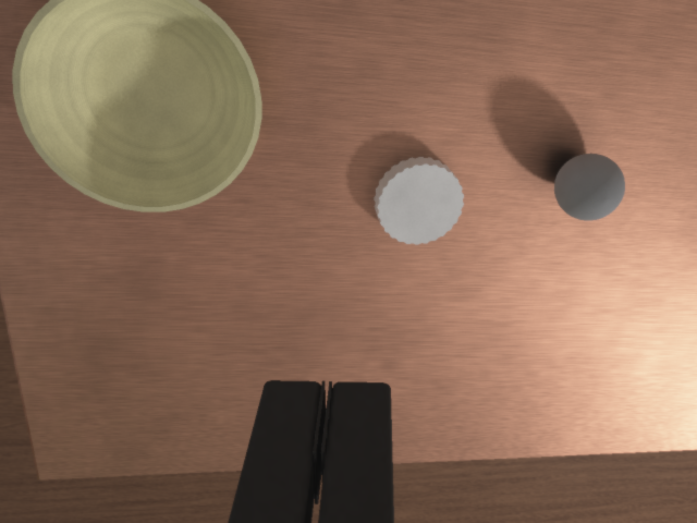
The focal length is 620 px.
- If you measured from the camera, would the spot at pixel [489, 489] or the ball near [589, 186] be closer?
- the ball near [589, 186]
- 29cm: is the cap near [418, 201] farther than that from the camera?
- yes
- So how far is the bowl near [137, 99] from the cap near [418, 201]? Roughly is fine.
- ~16cm
- So which is further, the spot at pixel [646, 397] or the bowl near [137, 99]?
- the spot at pixel [646, 397]
- Tell me which of the spot at pixel [52, 228] and the spot at pixel [415, 315] is more distant from the lens.
- the spot at pixel [415, 315]
- Is the spot at pixel [492, 374] or the spot at pixel [498, 204] the nearer one?
- the spot at pixel [498, 204]
